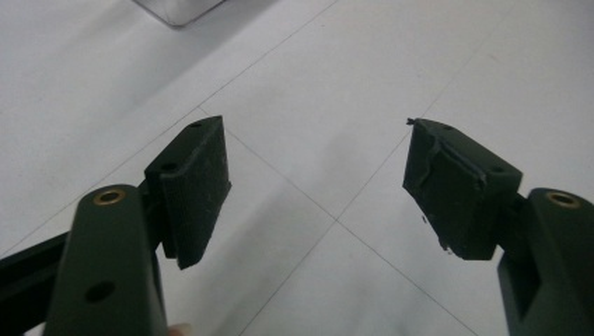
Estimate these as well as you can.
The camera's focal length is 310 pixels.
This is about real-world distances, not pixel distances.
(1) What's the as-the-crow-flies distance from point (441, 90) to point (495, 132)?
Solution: Roughly 4 cm in a straight line.
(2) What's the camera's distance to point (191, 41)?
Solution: I'd say 18 cm.
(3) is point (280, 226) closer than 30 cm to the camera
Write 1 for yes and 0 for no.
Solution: 1
